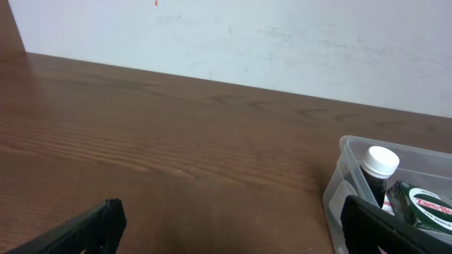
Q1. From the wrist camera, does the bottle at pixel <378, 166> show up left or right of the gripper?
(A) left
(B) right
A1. (B) right

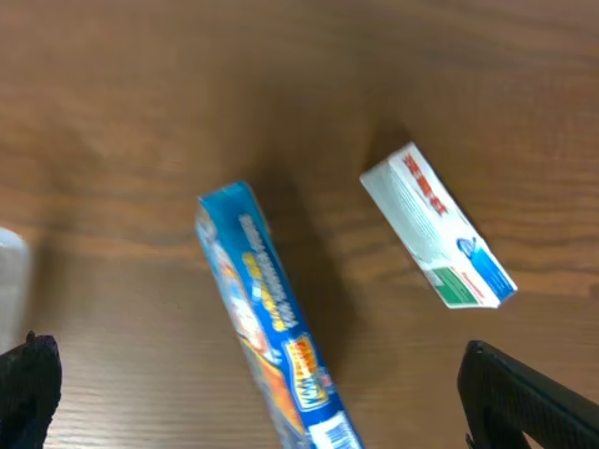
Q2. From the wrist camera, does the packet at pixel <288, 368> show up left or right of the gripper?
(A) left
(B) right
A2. (B) right

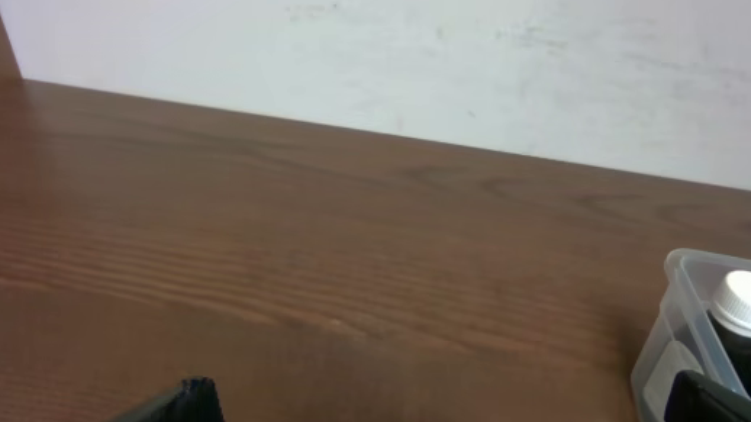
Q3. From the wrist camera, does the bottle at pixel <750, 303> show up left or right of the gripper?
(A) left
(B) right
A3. (B) right

